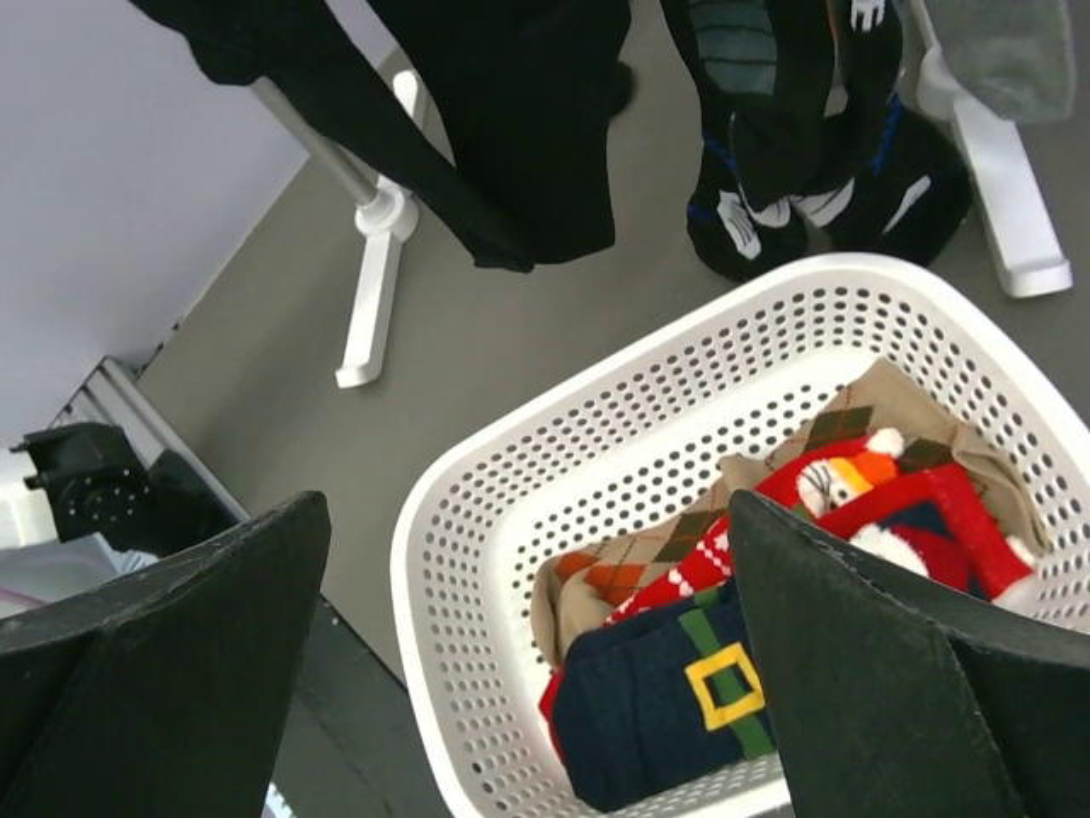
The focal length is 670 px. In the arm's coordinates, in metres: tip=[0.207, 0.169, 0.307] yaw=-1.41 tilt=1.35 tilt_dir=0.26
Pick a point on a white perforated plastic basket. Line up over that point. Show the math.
White perforated plastic basket: pixel (615, 450)
Going straight down, the gripper lands at: (717, 642)
Error right in the image ≈ -0.060 m
Error up in the image ≈ 0.132 m
Image right, in the arm's axes = (cos(yaw), sin(yaw)) = (cos(-1.41), sin(-1.41)) = (0.160, -0.987)
Image up, in the arm's axes = (-sin(yaw), cos(yaw)) = (0.987, 0.160)
Move = error right × image right + error up × image up = -0.060 × (0.160, -0.987) + 0.132 × (0.987, 0.160) = (0.121, 0.080) m
Target = tip + move = (0.207, 0.169) + (0.121, 0.080) = (0.328, 0.249) m
Length of the move = √(0.121² + 0.080²) = 0.145 m
Lined up already (within 0.02 m)? 0.145 ≥ 0.02, so no
